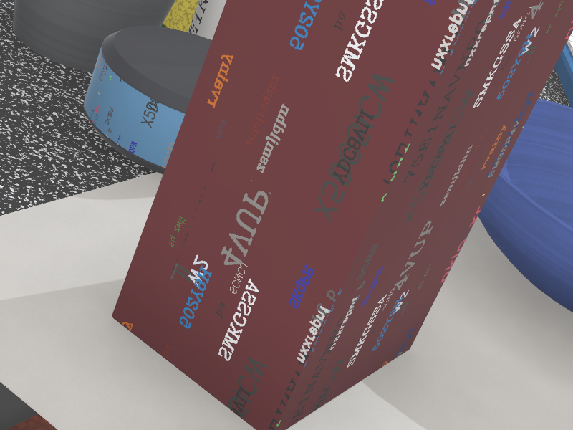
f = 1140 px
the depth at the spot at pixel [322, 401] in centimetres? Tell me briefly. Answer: 36 centimeters.
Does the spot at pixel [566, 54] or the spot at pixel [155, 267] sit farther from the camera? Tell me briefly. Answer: The spot at pixel [566, 54] lies farther out.
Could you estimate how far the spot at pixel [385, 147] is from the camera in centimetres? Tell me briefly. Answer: Around 30 centimeters.
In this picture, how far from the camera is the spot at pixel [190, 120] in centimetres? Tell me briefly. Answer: About 33 centimeters.
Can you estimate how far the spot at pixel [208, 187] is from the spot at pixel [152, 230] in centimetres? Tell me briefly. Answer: About 3 centimeters.
